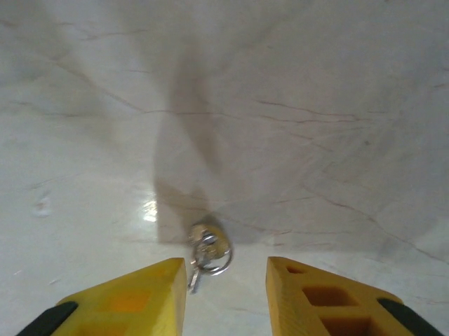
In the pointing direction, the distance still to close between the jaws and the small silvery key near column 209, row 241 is 0.012 m.
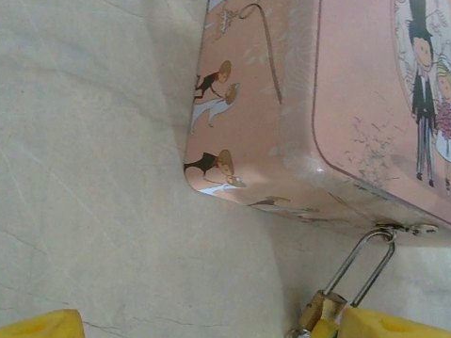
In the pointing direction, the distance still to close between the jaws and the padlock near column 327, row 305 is 0.107 m.
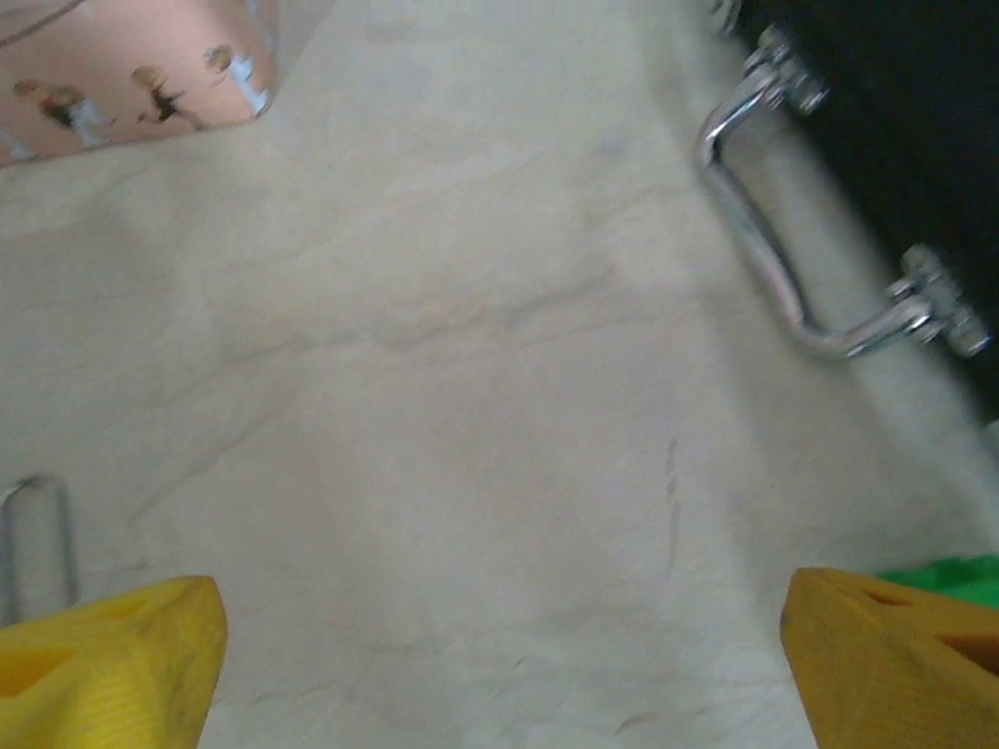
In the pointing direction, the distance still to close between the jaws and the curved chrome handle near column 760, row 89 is 0.169 m.
